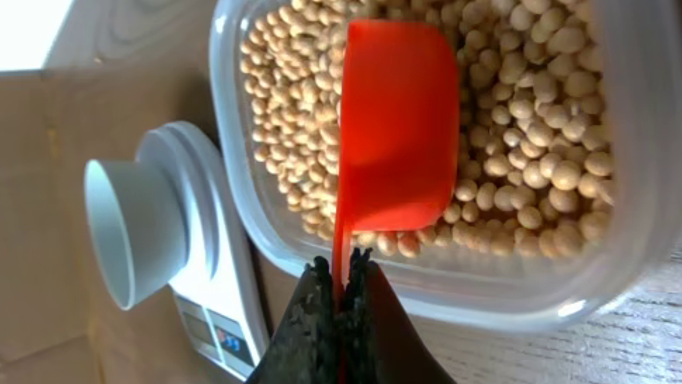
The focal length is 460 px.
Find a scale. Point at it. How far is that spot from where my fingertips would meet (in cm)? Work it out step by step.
Where the fingertips would meet: pixel (327, 305), depth ≈ 9.5 cm
Scale: pixel (207, 272), depth ≈ 34.8 cm
Ahead = object depth - fingertip depth = 34.8 - 9.5 = 25.3 cm
Right of the fingertips ≈ -9.3 cm
Down from the fingertips ≈ 6.7 cm
Distance = √(ahead² + right² + down²) = √(25.3² + (-9.3)² + 6.7²) = 27.8 cm
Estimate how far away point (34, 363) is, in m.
0.961
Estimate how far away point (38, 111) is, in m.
1.015
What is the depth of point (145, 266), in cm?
32.2
